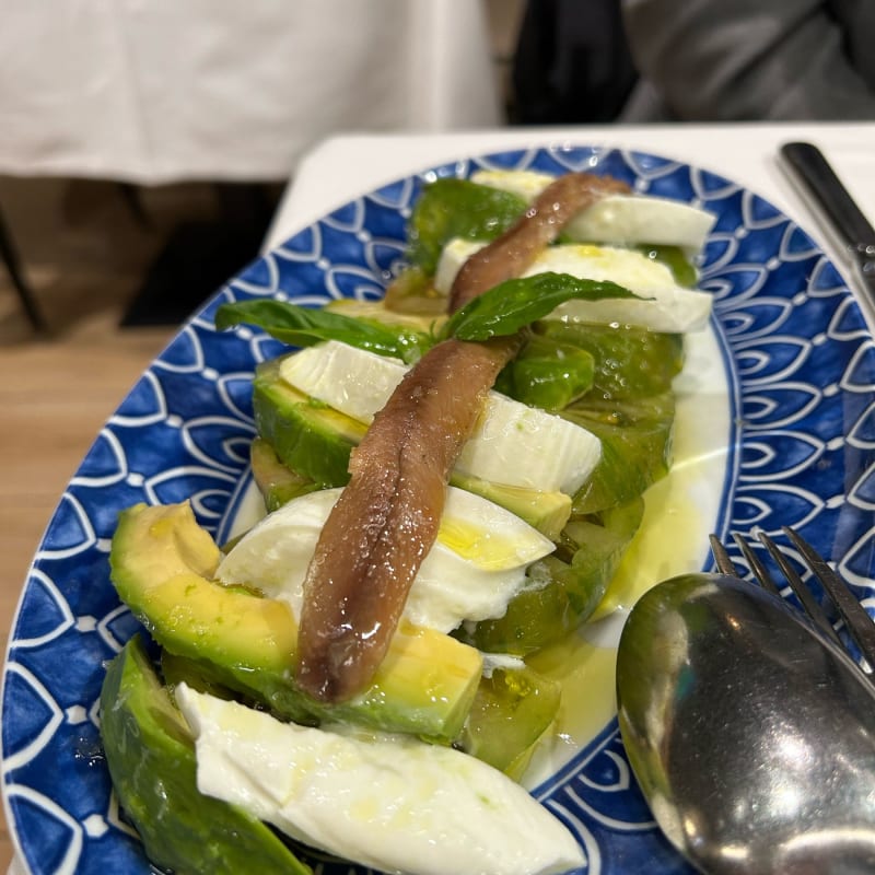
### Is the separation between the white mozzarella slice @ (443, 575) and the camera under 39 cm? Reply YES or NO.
YES

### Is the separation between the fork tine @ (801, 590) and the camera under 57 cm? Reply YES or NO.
YES

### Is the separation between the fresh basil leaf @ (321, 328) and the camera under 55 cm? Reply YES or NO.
YES

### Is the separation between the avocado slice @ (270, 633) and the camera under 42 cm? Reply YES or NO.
YES

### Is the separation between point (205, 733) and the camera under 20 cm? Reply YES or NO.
NO

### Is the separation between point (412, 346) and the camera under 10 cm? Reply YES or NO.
NO

